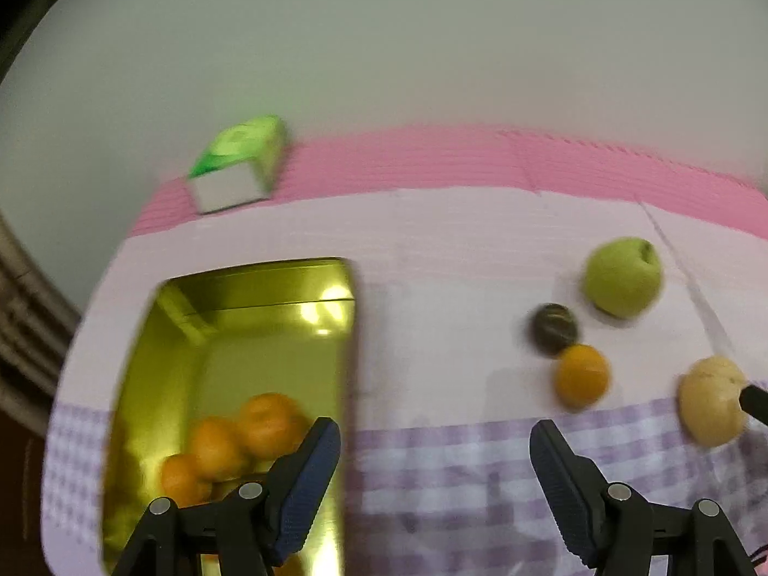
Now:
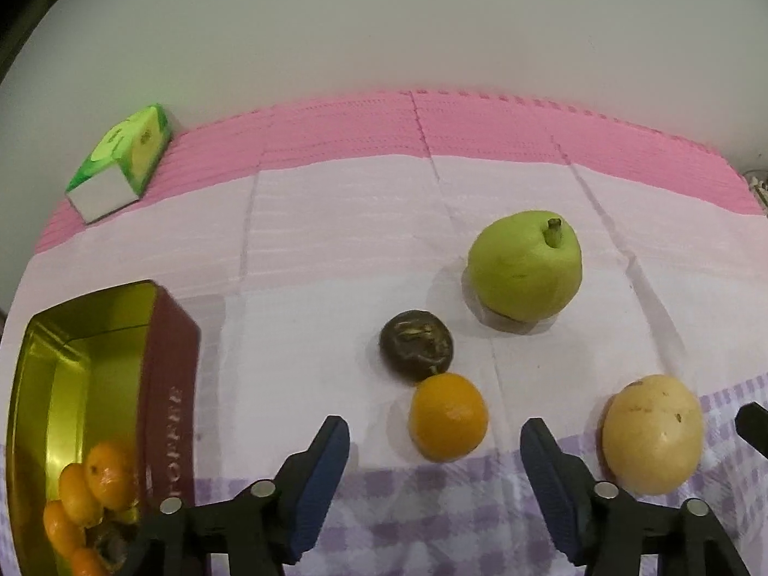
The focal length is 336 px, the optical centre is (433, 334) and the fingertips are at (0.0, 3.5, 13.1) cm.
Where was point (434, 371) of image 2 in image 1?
[569, 344]
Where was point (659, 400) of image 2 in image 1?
[718, 370]
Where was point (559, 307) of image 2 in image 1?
[647, 308]
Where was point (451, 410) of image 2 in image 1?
[590, 369]
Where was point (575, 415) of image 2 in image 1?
[660, 385]
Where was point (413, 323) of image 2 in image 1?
[554, 310]
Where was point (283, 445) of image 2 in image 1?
[452, 401]
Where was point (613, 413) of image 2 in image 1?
[686, 384]
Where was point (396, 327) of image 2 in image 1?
[542, 311]
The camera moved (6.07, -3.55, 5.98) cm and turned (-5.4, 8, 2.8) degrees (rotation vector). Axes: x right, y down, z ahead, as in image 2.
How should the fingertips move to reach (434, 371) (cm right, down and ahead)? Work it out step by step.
Same point in image 1: (569, 344)
Lens distortion: too large to triangulate
Estimated depth ≈ 16.5 cm
Right of the camera = (x - centre x) * depth / focal length = (434 - 433) * 16.5 / 336 = 0.0 cm
Down from the camera = (y - centre y) * depth / focal length = (371 - 334) * 16.5 / 336 = 1.8 cm
From the fingertips = (right, down, depth) - fingertips = (0.0, 1.8, 16.5) - (0.0, 3.5, 13.1) = (0.0, -1.7, 3.4) cm
If I closed now, would that point be between the fingertips? no
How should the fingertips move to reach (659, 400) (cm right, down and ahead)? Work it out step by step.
Same point in image 1: (718, 370)
Lens distortion: too large to triangulate
Estimated depth ≈ 14.1 cm
Right of the camera ≈ 11.6 cm
Down from the camera ≈ 3.4 cm
From the fingertips = (right, down, depth) - fingertips = (11.6, 3.4, 14.1) - (0.0, 3.5, 13.1) = (11.6, -0.1, 1.0) cm
If I closed now, would that point be between the fingertips? no
